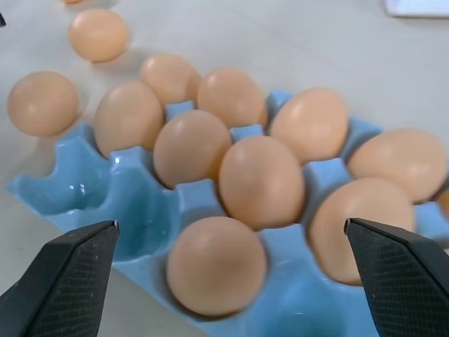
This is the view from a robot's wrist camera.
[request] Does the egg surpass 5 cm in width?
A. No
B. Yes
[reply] A
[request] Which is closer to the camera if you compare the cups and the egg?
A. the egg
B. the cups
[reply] A
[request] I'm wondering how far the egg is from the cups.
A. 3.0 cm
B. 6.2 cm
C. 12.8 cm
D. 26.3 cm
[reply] B
